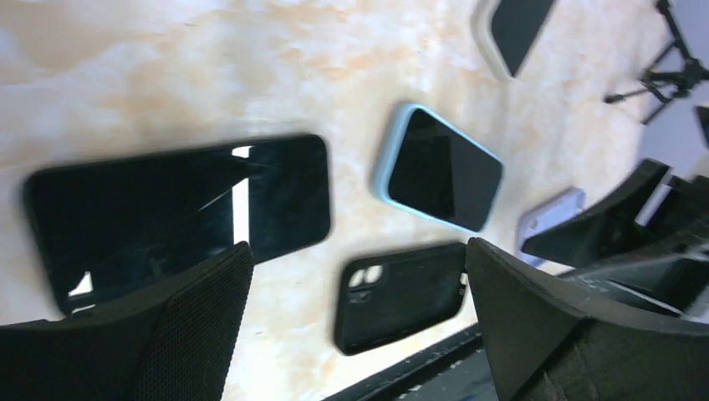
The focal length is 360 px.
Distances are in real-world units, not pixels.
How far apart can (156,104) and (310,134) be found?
0.082m

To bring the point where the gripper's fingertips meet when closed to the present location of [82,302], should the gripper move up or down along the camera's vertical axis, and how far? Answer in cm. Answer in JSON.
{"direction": "down", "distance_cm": 2.7}

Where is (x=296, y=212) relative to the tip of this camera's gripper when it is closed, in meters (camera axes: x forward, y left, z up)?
(0.073, 0.039, 0.012)

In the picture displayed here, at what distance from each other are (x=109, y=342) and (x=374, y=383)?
0.299m

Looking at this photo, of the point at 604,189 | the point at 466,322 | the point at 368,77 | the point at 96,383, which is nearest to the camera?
the point at 96,383

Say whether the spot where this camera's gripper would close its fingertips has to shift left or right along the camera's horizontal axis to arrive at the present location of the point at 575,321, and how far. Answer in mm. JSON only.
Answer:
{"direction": "right", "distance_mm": 44}

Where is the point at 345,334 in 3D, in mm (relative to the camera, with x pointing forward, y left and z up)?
(271, 11, -101)

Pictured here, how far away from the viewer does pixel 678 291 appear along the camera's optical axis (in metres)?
0.237

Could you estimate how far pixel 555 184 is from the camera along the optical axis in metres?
0.450

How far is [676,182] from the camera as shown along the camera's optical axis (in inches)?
10.62

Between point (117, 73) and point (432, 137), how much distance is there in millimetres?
199

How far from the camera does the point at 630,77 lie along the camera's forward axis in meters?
0.530

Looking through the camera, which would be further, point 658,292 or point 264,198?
point 658,292

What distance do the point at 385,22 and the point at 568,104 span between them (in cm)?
29.8

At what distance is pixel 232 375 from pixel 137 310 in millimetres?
177

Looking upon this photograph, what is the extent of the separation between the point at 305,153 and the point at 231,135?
43 mm

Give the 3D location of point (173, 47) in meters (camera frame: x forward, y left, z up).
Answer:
(0.167, 0.087, 0.072)

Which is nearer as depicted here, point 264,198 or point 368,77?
point 264,198

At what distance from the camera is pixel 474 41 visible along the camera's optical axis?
29.7cm

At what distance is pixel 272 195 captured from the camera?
0.688 ft

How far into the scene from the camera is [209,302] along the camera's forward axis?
0.104 m

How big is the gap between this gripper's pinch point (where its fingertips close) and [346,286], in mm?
122

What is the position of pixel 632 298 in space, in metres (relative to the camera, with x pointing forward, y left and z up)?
(0.247, -0.188, -0.068)

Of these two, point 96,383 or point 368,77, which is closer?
point 96,383

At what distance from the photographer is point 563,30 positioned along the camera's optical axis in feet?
1.249

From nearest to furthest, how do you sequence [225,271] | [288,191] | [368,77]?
[225,271]
[288,191]
[368,77]

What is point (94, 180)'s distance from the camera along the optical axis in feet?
0.509
